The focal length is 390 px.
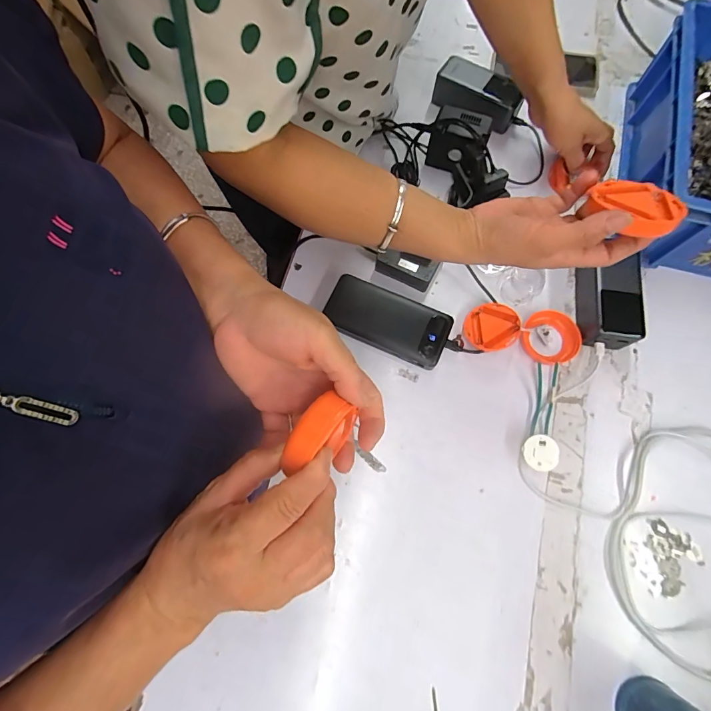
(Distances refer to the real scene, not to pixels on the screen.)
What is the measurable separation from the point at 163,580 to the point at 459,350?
1.275 feet

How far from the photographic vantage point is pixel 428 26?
68.7 centimetres

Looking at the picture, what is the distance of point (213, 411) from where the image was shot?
0.278 meters

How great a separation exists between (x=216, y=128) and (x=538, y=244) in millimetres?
268

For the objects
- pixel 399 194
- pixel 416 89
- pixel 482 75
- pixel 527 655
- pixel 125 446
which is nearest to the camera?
pixel 125 446

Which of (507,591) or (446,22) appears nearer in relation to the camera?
(507,591)

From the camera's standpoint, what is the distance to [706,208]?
0.435m

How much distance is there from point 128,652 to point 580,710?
0.428 m

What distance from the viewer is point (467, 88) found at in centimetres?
57.2

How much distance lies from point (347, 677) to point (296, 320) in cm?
39.3

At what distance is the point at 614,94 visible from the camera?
0.648 m

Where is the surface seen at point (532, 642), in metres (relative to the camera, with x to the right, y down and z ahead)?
(0.178, 0.289, 0.429)

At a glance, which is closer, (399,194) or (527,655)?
(399,194)

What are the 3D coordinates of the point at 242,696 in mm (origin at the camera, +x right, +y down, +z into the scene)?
(-116, 342, 418)

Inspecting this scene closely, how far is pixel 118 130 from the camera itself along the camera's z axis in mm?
294

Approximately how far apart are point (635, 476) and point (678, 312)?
0.230 metres

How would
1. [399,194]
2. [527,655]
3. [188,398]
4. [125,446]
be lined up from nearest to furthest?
[125,446], [188,398], [399,194], [527,655]

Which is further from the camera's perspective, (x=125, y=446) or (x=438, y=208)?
(x=438, y=208)

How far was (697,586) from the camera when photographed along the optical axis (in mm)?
445

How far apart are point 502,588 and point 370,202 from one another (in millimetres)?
409

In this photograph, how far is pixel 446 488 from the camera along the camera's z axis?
1.520 ft

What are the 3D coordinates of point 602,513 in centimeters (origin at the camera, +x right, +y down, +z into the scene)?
(27.2, 17.2, 45.9)

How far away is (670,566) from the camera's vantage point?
1.461 feet
